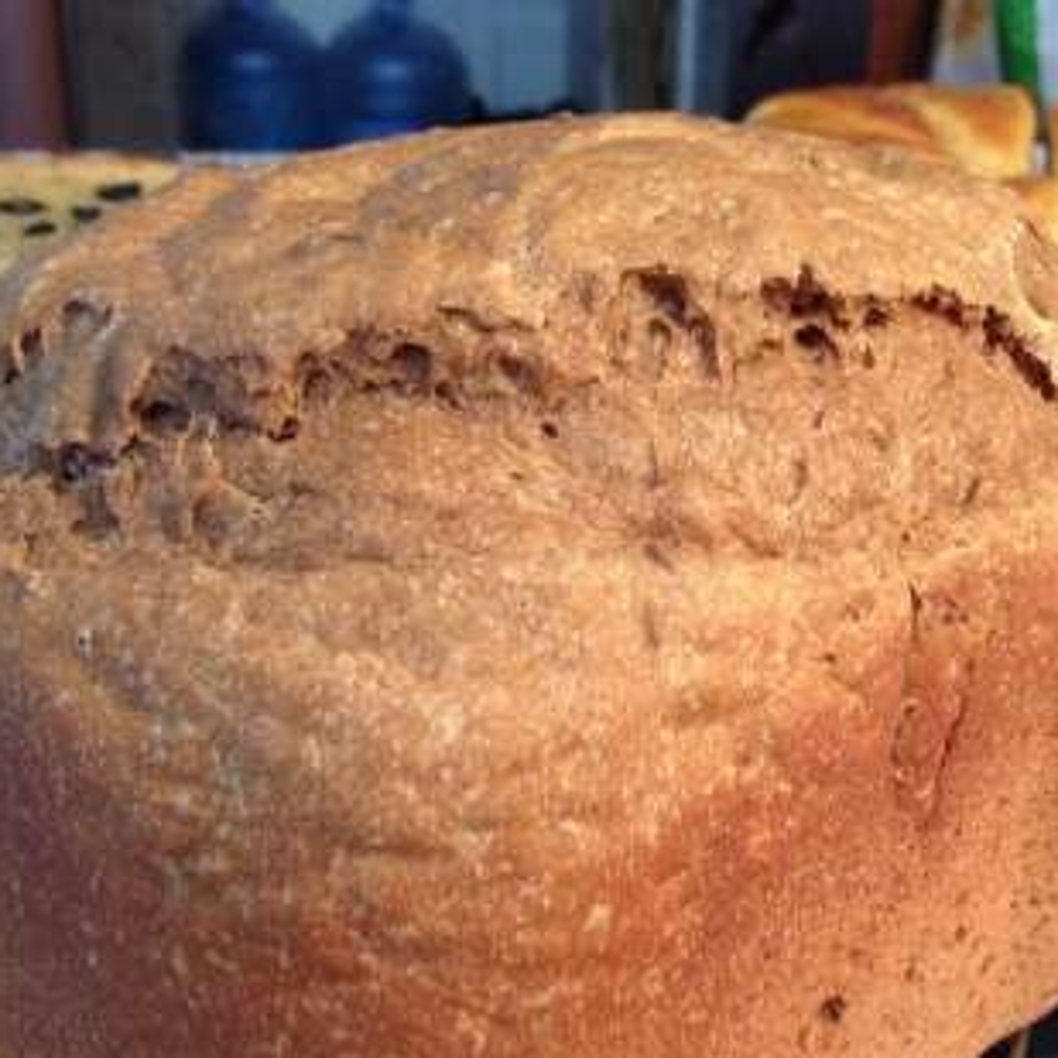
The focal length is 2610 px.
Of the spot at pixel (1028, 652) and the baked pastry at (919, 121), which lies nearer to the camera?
The spot at pixel (1028, 652).

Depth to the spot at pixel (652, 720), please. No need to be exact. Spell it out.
Fifty-six centimetres.

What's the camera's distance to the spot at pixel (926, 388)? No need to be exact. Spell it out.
Sixty centimetres.

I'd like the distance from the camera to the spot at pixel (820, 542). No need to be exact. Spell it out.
Fifty-eight centimetres.

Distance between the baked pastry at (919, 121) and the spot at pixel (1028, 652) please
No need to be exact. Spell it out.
Forty-six centimetres.

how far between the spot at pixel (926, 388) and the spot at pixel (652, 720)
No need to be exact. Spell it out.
Ten centimetres.

